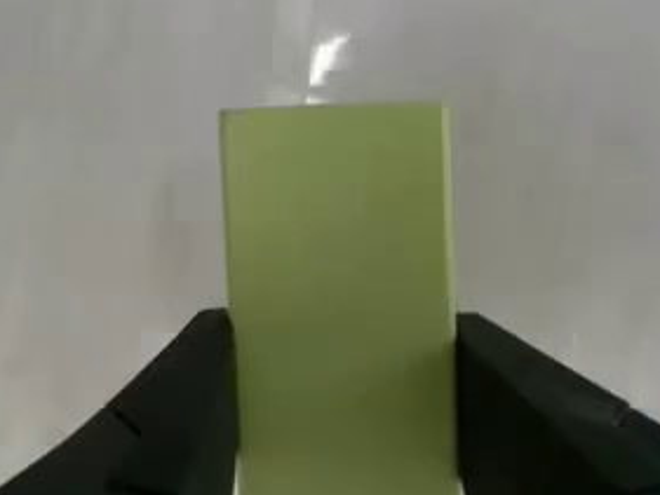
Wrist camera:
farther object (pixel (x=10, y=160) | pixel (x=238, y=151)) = pixel (x=10, y=160)
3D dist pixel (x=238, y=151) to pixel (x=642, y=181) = 3 inches
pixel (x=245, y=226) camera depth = 4 inches
